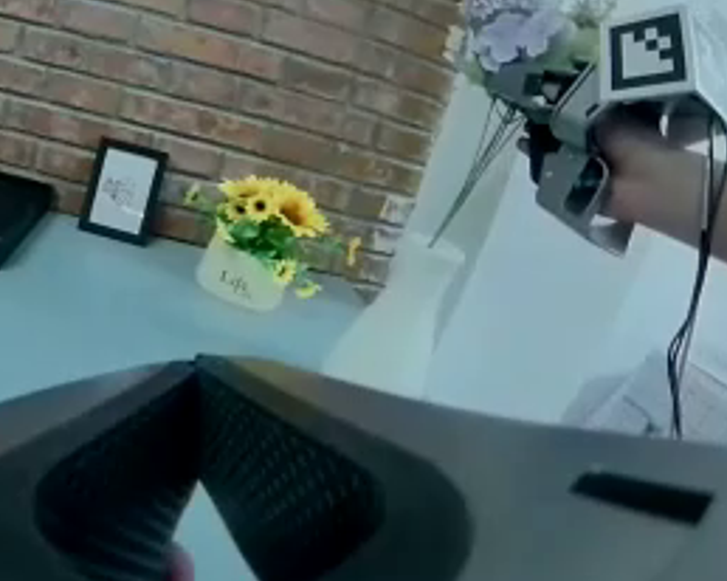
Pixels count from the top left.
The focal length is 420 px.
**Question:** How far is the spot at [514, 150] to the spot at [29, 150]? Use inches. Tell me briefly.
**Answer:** Approximately 29 inches.

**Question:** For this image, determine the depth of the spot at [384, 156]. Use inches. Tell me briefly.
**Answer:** Somewhere near 29 inches.

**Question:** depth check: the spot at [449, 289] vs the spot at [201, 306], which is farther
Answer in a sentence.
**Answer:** The spot at [449, 289] is the farther one.

